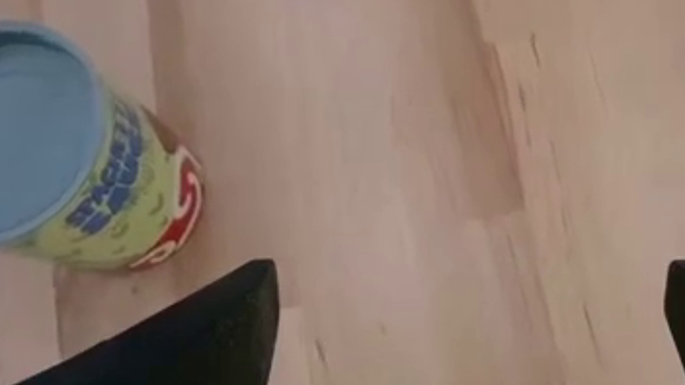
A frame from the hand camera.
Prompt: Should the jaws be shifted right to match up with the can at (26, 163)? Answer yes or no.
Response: No.

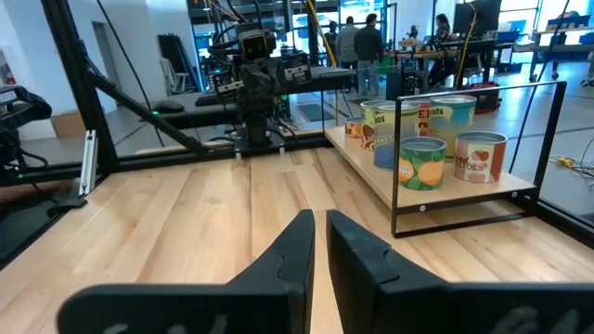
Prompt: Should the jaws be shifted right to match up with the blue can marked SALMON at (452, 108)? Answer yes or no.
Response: Yes.

